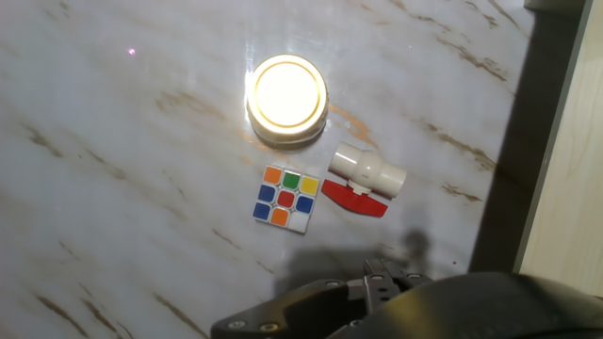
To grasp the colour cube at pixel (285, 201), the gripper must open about 5 centimeters.
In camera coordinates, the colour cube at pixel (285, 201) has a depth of 41 centimeters.
